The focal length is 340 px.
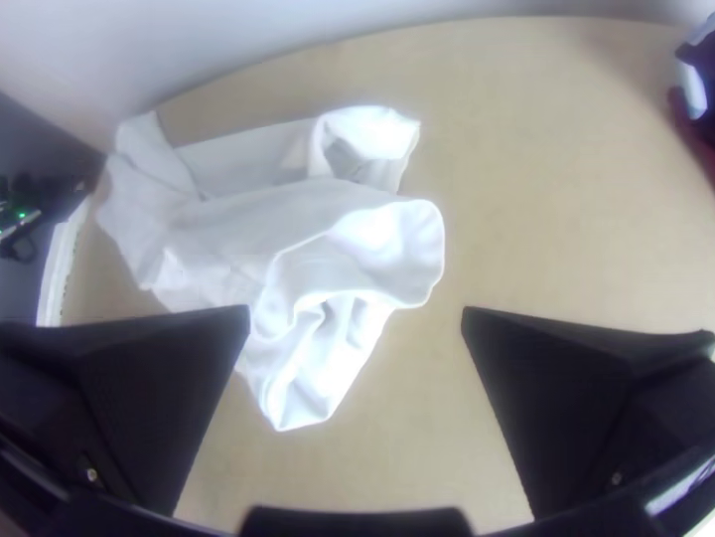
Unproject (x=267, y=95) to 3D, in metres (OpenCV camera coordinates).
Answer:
(-0.112, -0.209, 0.371)

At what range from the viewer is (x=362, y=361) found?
23.6cm

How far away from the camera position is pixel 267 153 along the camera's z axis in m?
0.336

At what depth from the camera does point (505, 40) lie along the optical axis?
0.246 meters

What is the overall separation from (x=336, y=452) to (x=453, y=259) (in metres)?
0.165

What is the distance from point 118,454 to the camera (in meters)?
0.046

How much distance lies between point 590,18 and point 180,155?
538 mm

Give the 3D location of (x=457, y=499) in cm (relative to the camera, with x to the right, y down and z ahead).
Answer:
(6.5, 15.7, 18.3)

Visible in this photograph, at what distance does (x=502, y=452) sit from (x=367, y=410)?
0.098m

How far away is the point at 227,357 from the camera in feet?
0.318

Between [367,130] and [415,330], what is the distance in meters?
0.149

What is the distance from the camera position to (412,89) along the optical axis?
27.8 centimetres

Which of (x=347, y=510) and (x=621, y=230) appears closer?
(x=621, y=230)

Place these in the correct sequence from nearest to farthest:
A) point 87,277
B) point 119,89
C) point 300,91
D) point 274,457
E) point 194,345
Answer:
point 194,345, point 274,457, point 300,91, point 87,277, point 119,89

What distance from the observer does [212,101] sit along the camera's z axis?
1.422 feet

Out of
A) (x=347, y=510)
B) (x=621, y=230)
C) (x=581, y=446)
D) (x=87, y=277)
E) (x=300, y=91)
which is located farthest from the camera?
(x=87, y=277)

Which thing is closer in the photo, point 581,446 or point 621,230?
point 581,446

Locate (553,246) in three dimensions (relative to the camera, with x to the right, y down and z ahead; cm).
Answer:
(12.9, -1.2, 19.9)

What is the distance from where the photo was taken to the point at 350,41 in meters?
0.335

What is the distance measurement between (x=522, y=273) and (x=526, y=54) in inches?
7.94

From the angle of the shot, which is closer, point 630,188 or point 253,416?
point 630,188

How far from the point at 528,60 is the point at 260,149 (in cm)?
28.7

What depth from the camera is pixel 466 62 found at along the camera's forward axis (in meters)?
0.260
